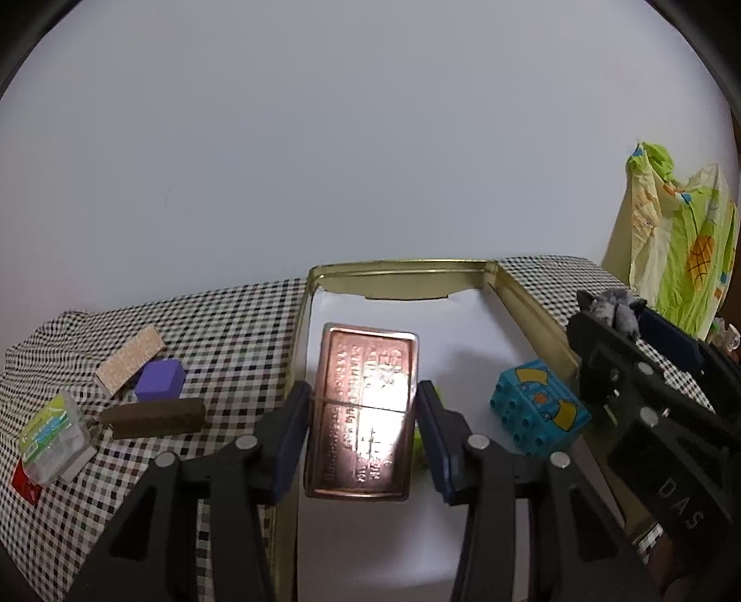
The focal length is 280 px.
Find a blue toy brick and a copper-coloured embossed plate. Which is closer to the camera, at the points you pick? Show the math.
Blue toy brick: at (540, 408), depth ≈ 13.7 cm
Copper-coloured embossed plate: at (364, 412), depth ≈ 10.4 cm
Comparison: 10.4 < 13.7
Closer to the camera: copper-coloured embossed plate
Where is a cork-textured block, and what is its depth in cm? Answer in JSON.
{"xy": [130, 359], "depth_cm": 17.6}
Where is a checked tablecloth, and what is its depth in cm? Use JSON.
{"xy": [222, 324], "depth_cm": 27.4}
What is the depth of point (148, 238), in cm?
28.7
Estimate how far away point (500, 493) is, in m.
0.055
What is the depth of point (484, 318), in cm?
26.3
